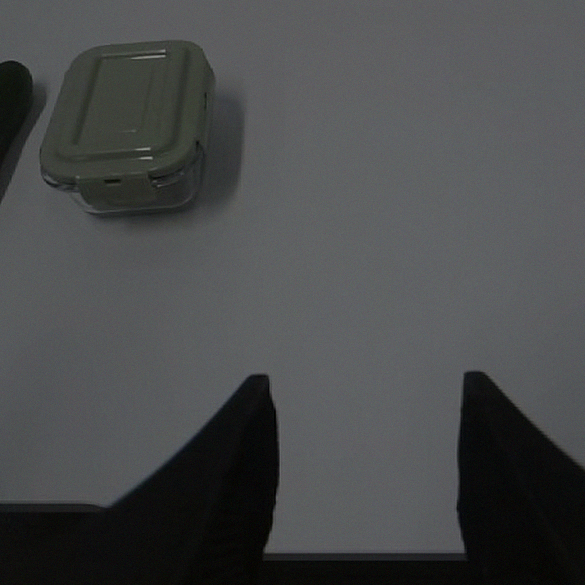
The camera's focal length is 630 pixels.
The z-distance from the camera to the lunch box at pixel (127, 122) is 41.7 centimeters.
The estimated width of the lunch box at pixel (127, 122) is 10.3 centimeters.
